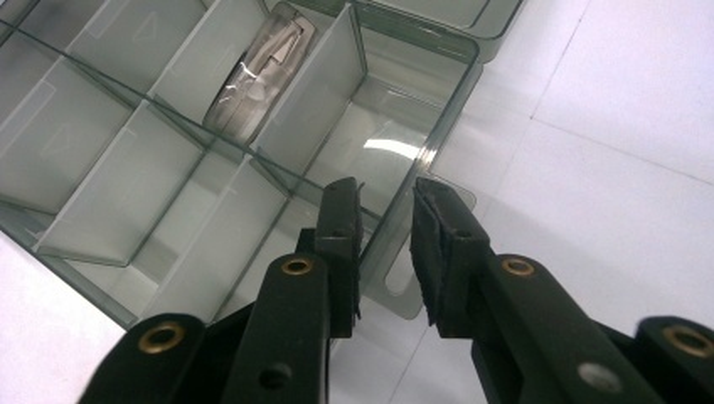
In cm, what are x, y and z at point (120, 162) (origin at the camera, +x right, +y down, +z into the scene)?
(-8.5, -1.4, 13.0)

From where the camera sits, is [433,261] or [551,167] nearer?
[433,261]

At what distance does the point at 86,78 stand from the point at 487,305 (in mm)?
176

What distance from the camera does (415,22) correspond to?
0.118 meters

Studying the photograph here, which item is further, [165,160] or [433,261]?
[165,160]

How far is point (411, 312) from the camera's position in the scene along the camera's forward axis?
5.25 inches

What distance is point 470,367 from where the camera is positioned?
0.412 feet

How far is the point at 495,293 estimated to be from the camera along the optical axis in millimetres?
65

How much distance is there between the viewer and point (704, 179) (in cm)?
13.0

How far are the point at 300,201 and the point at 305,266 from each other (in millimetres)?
82

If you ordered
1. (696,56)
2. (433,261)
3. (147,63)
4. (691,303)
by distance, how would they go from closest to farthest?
(433,261) → (691,303) → (696,56) → (147,63)

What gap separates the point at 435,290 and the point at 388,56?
118 millimetres

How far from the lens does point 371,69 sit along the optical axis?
6.43 inches

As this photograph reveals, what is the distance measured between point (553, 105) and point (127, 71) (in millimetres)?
188

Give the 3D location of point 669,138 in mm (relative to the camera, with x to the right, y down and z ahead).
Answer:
(117, -24, 136)

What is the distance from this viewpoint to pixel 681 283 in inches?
4.81

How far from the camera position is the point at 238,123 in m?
0.126

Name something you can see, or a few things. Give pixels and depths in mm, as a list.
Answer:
- white dividers (209, 159): 164 mm
